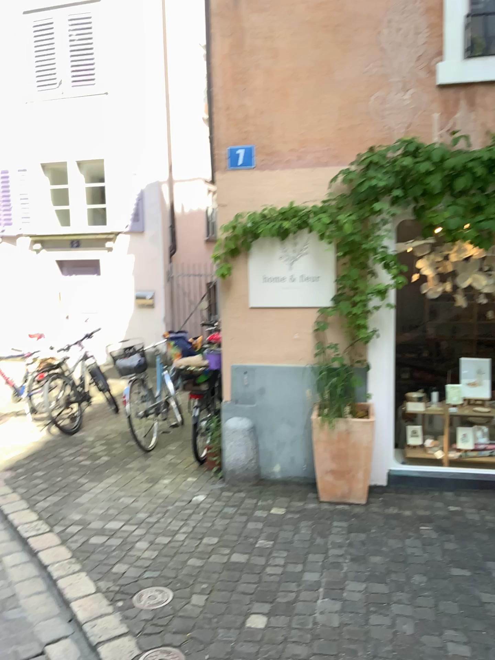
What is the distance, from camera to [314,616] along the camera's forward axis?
8.00 ft

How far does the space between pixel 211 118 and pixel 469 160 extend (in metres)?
1.83

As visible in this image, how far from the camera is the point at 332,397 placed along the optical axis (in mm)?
3725

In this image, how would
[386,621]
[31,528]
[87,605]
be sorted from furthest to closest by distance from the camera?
[31,528]
[87,605]
[386,621]

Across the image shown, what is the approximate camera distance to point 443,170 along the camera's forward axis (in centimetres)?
367

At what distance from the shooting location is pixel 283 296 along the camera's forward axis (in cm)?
411

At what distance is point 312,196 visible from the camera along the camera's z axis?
3.99 meters

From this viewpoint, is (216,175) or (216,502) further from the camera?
(216,175)

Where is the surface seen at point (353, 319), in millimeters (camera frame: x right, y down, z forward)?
(751, -60, 3959)

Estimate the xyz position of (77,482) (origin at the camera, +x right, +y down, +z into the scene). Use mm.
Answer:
(-1323, 1190, 4262)

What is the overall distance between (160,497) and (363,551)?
1550 mm

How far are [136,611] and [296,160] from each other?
3.01 m

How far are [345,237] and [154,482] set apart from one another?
2341 millimetres

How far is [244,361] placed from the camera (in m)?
4.25

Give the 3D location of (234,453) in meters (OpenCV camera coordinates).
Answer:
(-0.11, 0.97, 4.25)

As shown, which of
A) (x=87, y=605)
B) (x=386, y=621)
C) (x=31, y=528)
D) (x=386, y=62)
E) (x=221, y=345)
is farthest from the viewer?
(x=221, y=345)

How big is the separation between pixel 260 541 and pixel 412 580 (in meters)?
0.89

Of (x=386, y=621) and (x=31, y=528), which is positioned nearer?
(x=386, y=621)

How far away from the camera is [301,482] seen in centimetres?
426

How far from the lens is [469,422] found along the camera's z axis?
4.35m

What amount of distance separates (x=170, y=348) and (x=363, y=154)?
215cm

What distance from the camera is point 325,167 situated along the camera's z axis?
3.93 metres

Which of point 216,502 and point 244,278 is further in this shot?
point 244,278
